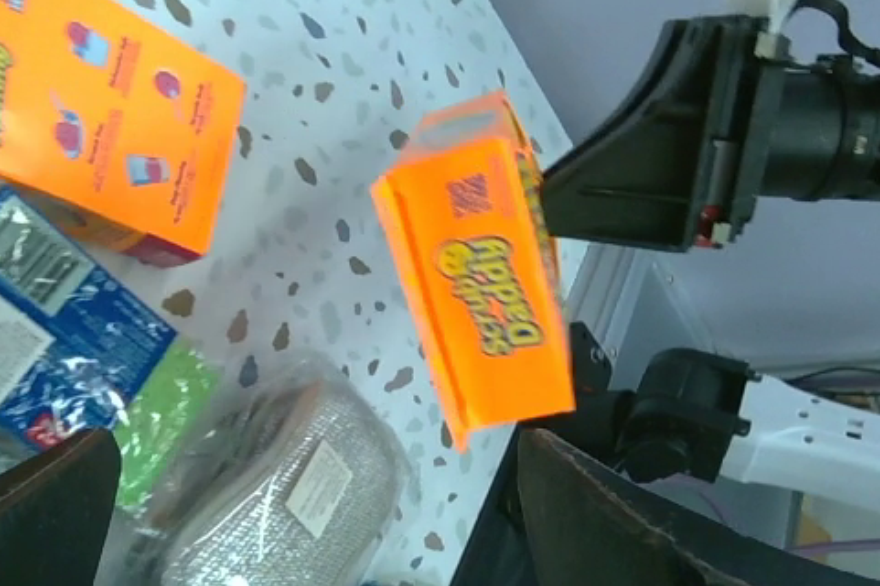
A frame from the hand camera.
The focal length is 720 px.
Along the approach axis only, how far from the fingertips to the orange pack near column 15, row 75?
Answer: 19.4 centimetres along the approach axis.
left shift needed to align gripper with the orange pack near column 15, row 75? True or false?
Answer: True.
